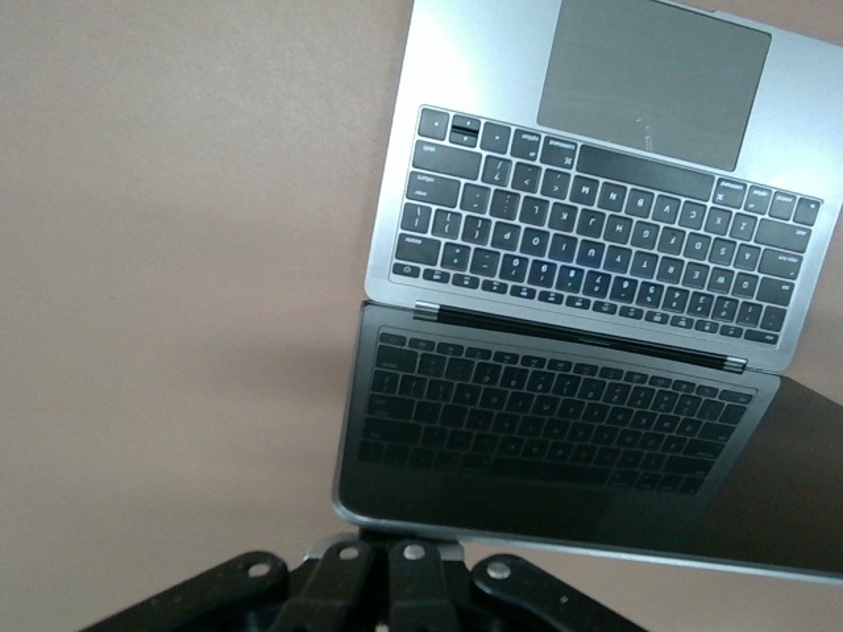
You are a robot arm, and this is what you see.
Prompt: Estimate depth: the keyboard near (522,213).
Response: 31.4 centimeters

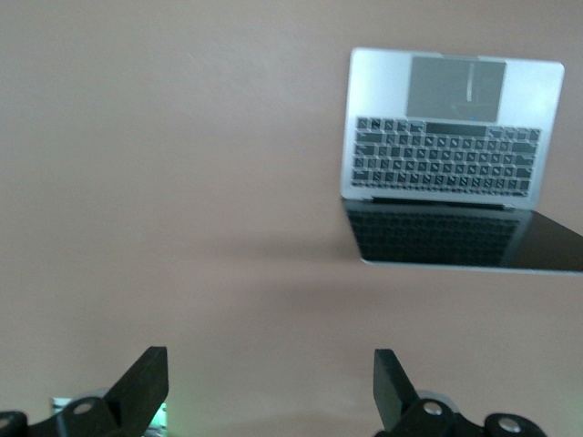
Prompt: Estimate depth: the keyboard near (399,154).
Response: 52.0 centimeters

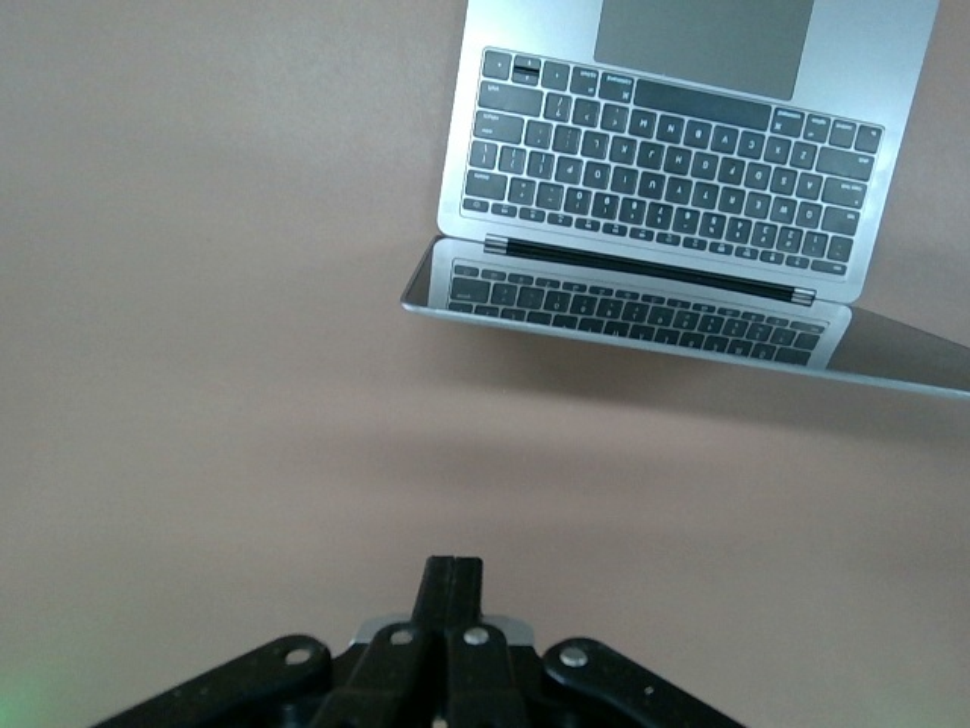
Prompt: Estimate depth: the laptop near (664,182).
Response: 39.0 centimeters

